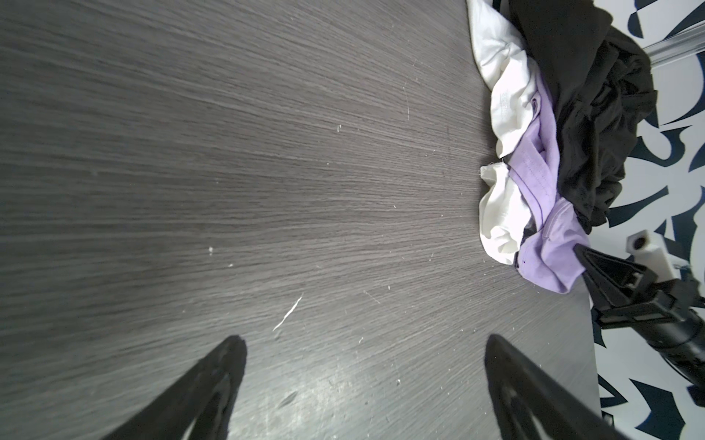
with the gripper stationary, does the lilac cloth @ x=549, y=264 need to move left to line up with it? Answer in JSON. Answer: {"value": true}
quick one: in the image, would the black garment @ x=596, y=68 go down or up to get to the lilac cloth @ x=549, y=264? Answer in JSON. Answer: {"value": "down"}
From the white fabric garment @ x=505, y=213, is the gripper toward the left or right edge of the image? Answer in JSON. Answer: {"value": "left"}
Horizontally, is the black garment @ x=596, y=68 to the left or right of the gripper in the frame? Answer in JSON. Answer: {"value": "right"}
